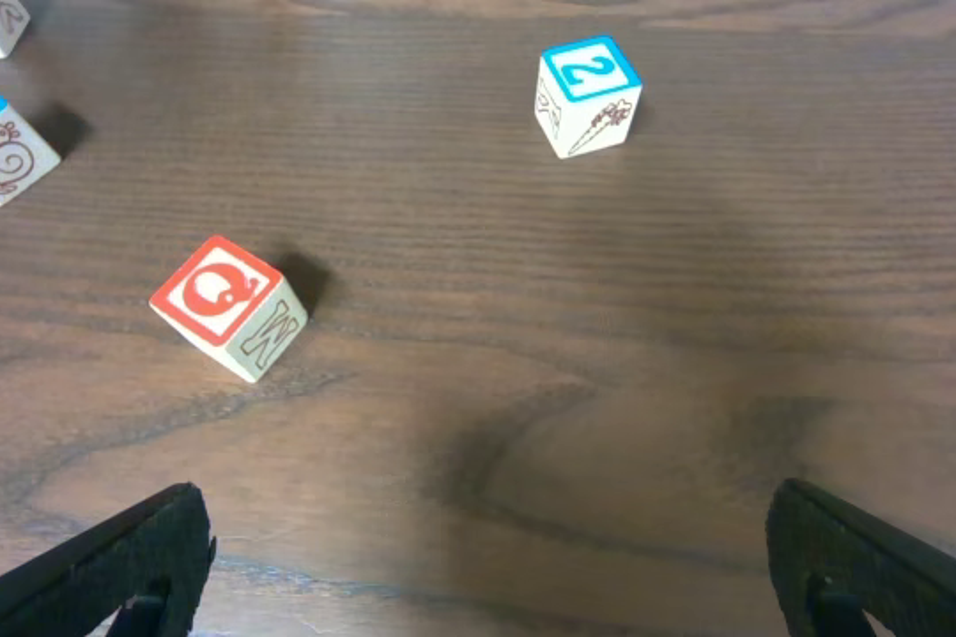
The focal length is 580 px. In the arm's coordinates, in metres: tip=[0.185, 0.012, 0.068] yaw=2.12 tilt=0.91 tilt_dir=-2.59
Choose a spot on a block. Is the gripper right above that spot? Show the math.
Block: pixel (588, 85)
Going straight down, the gripper lands at: (481, 566)
Gap right in the image ≈ 0.039 m
Gap up in the image ≈ 0.157 m
Image right, in the arm's axes = (cos(yaw), sin(yaw)) = (cos(2.12), sin(2.12)) = (-0.522, 0.853)
Image up, in the arm's axes = (-sin(yaw), cos(yaw)) = (-0.853, -0.522)
Move = gap right × image right + gap up × image up = 0.039 × (-0.522, 0.853) + 0.157 × (-0.853, -0.522) = (-0.154, -0.049) m
Goal = tip + move = (0.185, 0.012) + (-0.154, -0.049) = (0.031, -0.037) m
Distance to move = √((-0.154)² + (-0.049)²) = 0.162 m
Lined up (within 0.02 m)? 0.162 ≥ 0.02, so no
